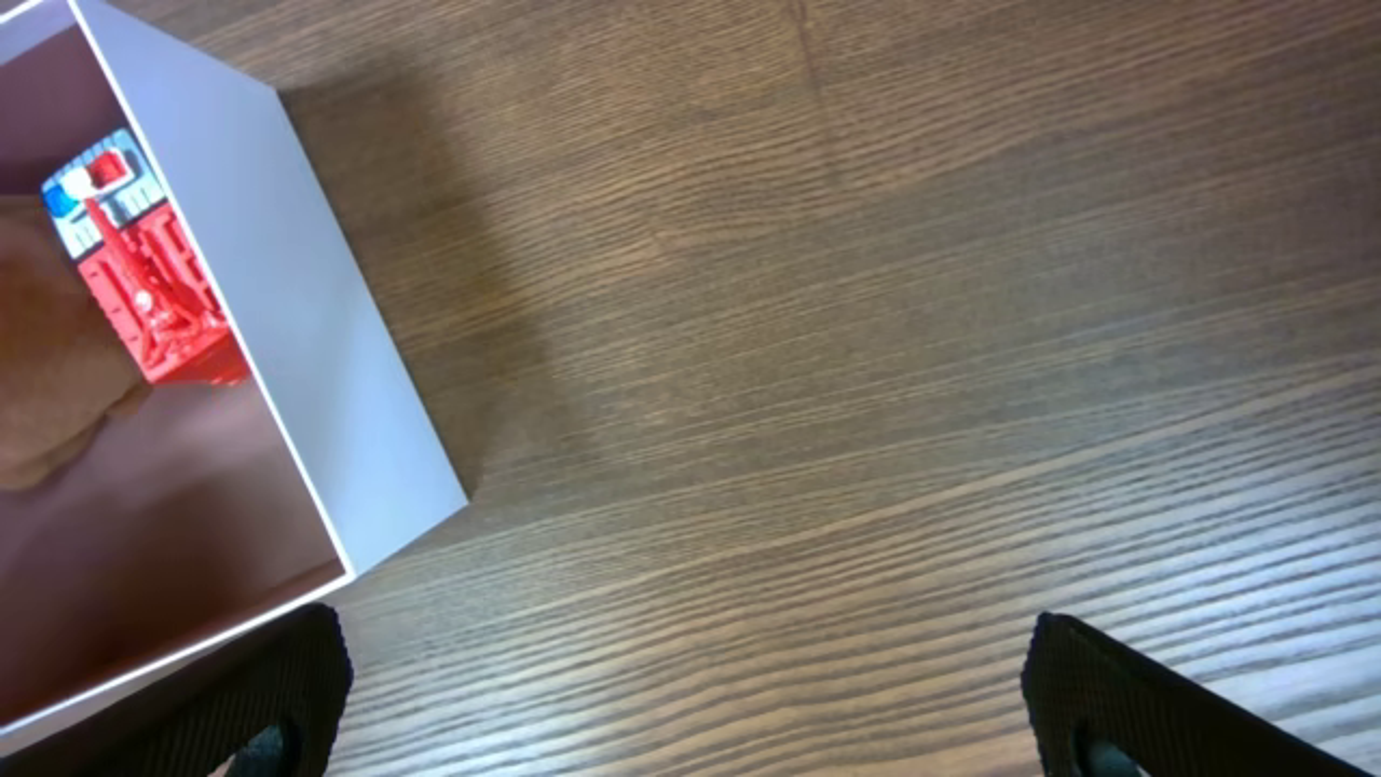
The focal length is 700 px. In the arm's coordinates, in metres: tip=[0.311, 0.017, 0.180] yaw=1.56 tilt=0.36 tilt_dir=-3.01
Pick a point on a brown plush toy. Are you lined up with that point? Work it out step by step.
Brown plush toy: pixel (70, 374)
Spot straight below the gripper: (712, 435)
Error right in the image ≈ -0.230 m
Error up in the image ≈ 0.028 m
Image right, in the arm's axes = (cos(yaw), sin(yaw)) = (cos(1.56), sin(1.56)) = (0.011, 1.000)
Image up, in the arm's axes = (-sin(yaw), cos(yaw)) = (-1.000, 0.011)
Move = error right × image right + error up × image up = -0.230 × (0.011, 1.000) + 0.028 × (-1.000, 0.011) = (-0.031, -0.230) m
New position = tip + move = (0.311, 0.017) + (-0.031, -0.230) = (0.280, -0.213) m
Distance to move = √((-0.031)² + (-0.230)²) = 0.232 m
Lined up (within 0.02 m)? 0.232 ≥ 0.02, so no
